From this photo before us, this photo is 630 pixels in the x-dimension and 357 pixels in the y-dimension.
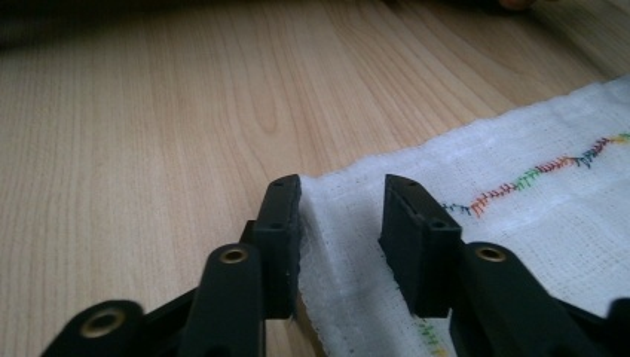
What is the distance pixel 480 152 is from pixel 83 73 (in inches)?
6.90

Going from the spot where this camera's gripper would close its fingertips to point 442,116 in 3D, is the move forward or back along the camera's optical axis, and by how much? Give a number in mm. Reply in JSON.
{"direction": "forward", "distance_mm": 29}

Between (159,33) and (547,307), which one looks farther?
(159,33)

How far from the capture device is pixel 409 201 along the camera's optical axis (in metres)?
0.078

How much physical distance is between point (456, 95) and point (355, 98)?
0.047 metres

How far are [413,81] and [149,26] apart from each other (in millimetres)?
133

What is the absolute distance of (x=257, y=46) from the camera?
0.157m

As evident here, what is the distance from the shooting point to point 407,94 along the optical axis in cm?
14.7

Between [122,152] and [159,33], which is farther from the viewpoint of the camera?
[159,33]

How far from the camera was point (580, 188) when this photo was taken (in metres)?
0.127

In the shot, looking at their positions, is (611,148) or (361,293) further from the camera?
(611,148)

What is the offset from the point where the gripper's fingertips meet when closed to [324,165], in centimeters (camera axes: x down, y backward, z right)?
(-1.1, -1.3, -0.5)

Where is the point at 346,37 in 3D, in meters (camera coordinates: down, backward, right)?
(-0.071, -0.164, 0.017)

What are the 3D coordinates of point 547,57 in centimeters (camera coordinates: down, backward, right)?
(-6.2, -16.5, 12.0)

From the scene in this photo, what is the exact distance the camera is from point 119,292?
0.099 m

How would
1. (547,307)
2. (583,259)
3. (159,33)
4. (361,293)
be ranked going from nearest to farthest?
(547,307), (361,293), (583,259), (159,33)

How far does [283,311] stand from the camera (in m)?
0.072

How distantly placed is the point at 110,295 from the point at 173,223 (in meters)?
0.028

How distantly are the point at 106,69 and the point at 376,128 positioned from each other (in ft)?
0.406

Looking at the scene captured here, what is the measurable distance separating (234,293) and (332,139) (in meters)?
0.088

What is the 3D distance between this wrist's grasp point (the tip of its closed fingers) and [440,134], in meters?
0.056

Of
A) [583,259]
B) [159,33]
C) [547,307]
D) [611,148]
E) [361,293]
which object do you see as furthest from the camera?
[159,33]

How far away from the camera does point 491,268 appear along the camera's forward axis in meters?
0.060

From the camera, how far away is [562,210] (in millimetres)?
122

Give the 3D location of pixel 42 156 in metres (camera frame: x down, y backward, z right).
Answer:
(-0.008, -0.121, -0.102)

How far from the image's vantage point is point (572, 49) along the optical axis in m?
0.170

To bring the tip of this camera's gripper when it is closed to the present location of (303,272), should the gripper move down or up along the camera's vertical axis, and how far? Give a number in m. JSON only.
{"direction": "down", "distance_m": 0.020}
